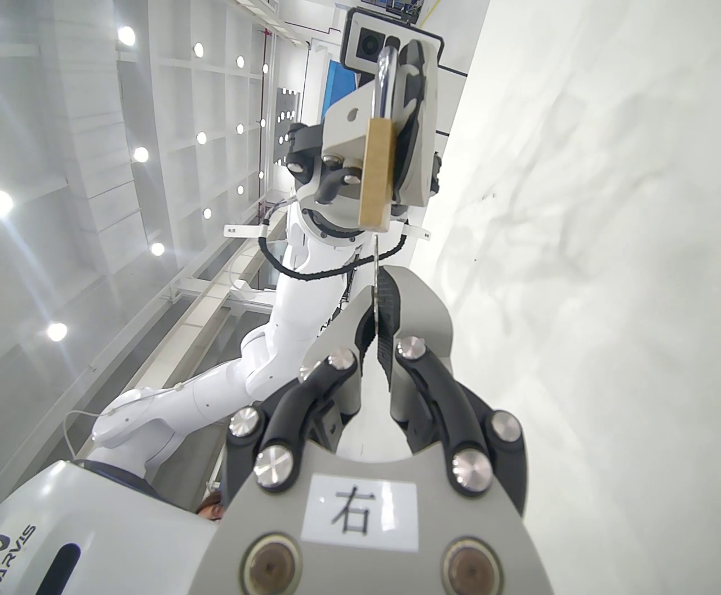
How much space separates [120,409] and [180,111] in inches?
199.47

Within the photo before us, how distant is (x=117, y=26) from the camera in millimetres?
2781

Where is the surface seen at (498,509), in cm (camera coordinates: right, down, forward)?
(2.7, 4.4, 5.0)

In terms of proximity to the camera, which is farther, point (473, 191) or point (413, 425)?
point (473, 191)

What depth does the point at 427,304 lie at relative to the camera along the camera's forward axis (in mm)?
104

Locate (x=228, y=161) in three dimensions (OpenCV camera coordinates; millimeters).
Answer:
(-2523, -2417, 5149)

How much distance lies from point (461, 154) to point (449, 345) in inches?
15.93

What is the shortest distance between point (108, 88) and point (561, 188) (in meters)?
4.75

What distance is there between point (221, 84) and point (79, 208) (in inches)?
126.57

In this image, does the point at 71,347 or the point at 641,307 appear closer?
the point at 641,307

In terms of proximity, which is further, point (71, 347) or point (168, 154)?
point (168, 154)

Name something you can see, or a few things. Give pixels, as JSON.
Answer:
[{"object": "key", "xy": [375, 260]}]

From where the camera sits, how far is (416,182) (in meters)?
0.10

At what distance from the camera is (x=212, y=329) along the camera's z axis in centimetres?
437.9

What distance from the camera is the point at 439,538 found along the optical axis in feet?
0.15

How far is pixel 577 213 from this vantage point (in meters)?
0.18

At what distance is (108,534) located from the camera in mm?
281

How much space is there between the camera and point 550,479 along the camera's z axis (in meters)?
0.16
